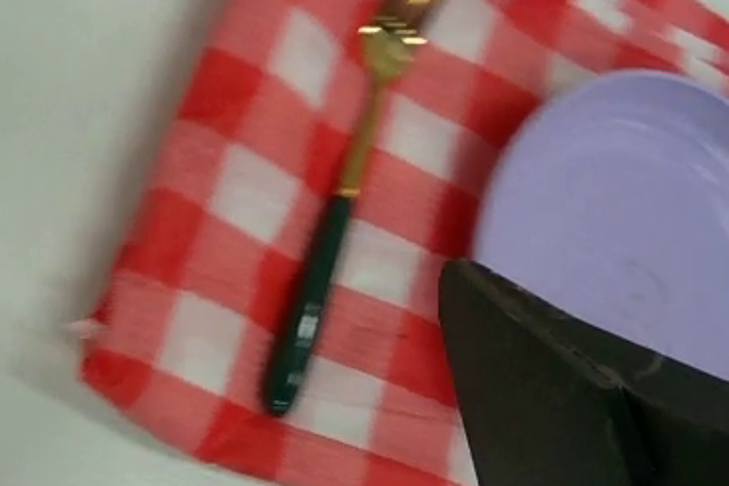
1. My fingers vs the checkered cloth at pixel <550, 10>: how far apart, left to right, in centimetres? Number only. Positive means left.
-13.8
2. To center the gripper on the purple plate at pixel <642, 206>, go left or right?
right
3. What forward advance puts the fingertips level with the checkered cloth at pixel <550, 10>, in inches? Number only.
7.7
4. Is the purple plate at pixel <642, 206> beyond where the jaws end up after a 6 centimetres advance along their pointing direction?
yes
